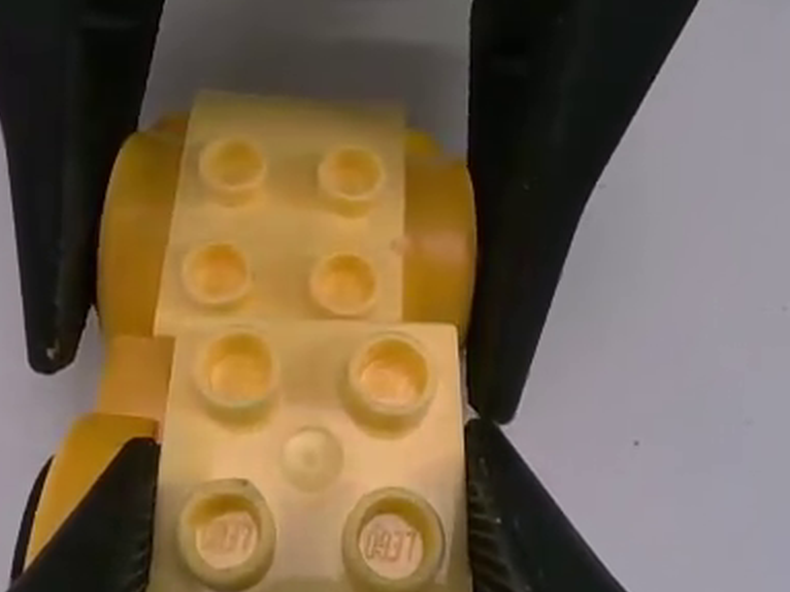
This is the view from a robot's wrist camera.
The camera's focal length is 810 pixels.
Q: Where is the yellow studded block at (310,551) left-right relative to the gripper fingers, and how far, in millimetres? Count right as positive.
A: 2
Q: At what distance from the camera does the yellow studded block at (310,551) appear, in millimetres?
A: 80
